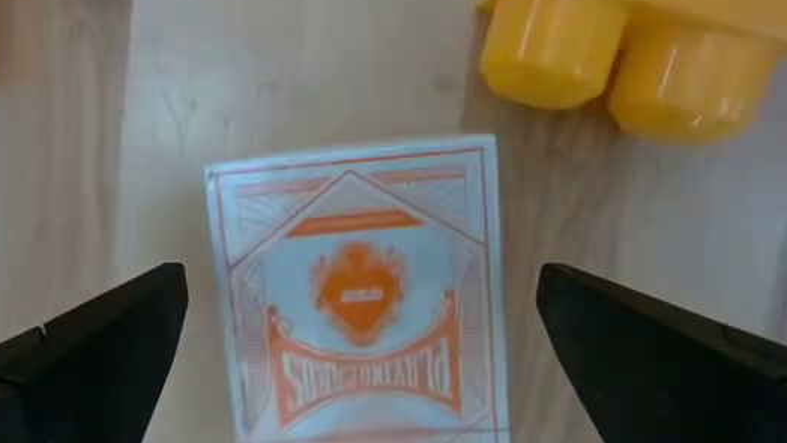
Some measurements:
jaw tips to the card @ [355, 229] forward along the gripper's axis: 0.9 centimeters.
fingertip centering move for the card: Left 0.3 centimeters; up 1.1 centimeters.
